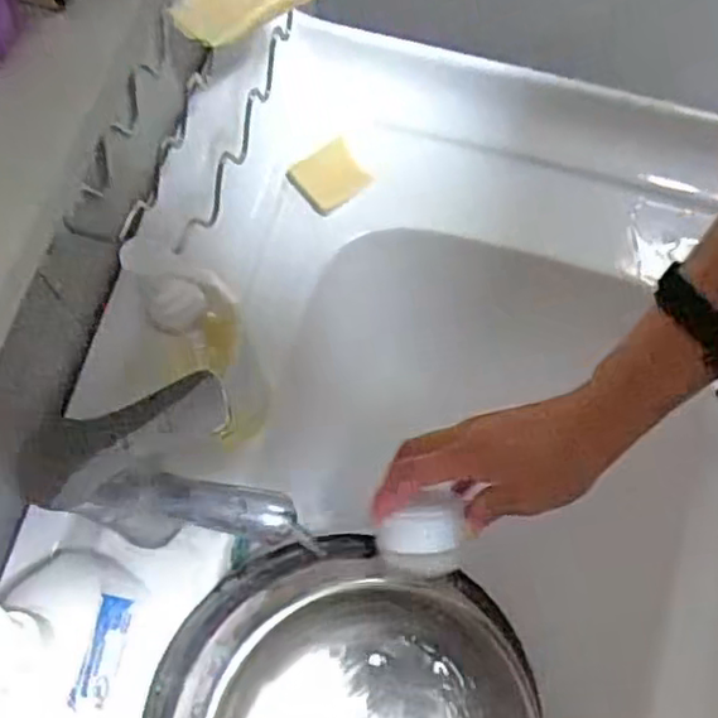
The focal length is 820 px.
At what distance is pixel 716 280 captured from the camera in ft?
1.501

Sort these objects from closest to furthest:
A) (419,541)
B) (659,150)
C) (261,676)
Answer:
(261,676), (419,541), (659,150)

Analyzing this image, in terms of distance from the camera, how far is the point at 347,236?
0.647 meters

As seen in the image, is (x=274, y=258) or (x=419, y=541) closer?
(x=419, y=541)

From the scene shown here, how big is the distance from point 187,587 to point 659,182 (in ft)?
1.510

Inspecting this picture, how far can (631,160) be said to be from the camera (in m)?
0.633

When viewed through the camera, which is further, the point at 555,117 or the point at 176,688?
the point at 555,117

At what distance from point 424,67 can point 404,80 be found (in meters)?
0.018

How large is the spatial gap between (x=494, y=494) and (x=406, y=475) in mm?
60

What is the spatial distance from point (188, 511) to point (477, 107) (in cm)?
39.1

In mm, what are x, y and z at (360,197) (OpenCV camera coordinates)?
(1, -125, 648)

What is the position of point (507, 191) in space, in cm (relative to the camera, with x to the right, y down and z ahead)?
(11.6, -13.0, 64.6)

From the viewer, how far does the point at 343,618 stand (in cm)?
54.1

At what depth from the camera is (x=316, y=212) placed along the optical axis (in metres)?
0.645

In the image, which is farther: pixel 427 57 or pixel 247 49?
pixel 427 57

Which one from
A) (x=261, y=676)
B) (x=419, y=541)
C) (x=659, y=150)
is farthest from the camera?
(x=659, y=150)

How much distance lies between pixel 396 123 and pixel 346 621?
0.380m

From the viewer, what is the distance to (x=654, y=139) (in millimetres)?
630

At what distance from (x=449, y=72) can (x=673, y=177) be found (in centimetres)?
18.8

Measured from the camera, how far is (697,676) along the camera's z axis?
0.532m

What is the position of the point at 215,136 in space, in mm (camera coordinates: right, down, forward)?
(-102, -156, 593)

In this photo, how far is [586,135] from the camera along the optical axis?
63.7 centimetres

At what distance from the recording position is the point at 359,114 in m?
0.649
